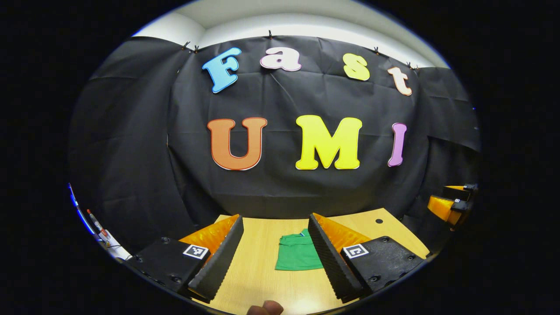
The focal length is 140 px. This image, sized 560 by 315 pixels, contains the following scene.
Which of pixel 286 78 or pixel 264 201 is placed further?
pixel 264 201

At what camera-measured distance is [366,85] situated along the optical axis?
58.2cm

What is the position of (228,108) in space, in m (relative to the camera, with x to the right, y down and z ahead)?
(-0.259, -0.302, 0.638)

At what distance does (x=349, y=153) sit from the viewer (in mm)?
633

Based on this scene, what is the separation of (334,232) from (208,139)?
0.725 meters

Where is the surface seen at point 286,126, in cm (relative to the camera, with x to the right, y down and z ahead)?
(3.5, -18.0, 64.1)

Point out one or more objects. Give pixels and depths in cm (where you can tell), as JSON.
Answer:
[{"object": "light wooden table", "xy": [262, 271]}, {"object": "green shirt", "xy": [297, 256], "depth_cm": 44.4}, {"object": "black cloth wall", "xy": [284, 192], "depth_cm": 69.5}]

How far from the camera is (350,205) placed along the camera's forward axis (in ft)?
2.302

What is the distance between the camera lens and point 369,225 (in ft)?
1.942

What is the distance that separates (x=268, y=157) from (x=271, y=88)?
1.301 ft

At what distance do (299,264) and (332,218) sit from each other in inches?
15.75

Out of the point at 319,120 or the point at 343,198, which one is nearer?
the point at 319,120

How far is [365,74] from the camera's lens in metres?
0.562

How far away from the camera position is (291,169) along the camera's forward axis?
663 millimetres

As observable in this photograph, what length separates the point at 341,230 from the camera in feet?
0.328

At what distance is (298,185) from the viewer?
680 millimetres

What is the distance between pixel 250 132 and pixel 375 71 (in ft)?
3.028
